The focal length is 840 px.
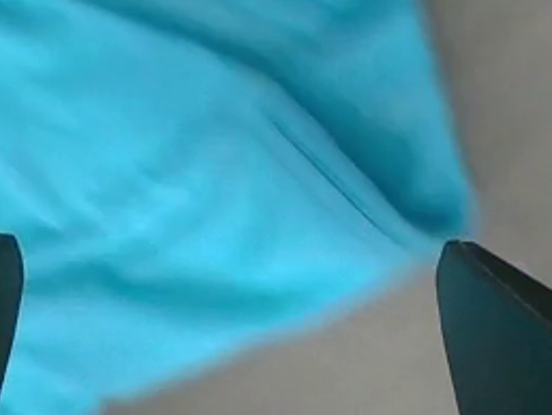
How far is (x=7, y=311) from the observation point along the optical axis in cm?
14.3

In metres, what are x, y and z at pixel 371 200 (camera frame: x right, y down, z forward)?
(0.026, -0.002, 0.232)

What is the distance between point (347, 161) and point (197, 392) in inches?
3.85

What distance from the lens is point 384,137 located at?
0.225 metres

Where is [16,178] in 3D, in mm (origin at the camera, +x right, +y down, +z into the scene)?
(-80, -9, 255)

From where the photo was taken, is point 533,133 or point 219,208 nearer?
point 533,133

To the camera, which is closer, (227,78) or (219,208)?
(227,78)

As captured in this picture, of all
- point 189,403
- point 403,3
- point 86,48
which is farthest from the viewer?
point 189,403

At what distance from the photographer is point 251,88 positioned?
225 millimetres

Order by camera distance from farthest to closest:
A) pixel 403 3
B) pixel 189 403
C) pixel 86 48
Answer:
1. pixel 189 403
2. pixel 86 48
3. pixel 403 3

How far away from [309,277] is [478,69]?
77mm

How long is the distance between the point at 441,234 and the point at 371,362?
49 millimetres

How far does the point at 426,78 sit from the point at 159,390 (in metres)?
0.137

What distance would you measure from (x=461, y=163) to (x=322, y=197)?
0.039 metres

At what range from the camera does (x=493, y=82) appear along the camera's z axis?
0.216 meters

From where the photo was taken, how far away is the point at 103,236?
258mm

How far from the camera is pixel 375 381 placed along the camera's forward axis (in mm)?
261

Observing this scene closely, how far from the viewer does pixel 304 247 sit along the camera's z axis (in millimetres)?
244

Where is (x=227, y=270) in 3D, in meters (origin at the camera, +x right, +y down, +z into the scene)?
(-0.015, 0.019, 0.254)

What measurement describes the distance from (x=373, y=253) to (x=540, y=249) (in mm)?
45

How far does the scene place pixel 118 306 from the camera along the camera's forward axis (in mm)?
268

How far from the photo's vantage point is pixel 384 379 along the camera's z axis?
26.0cm

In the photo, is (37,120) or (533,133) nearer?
(533,133)
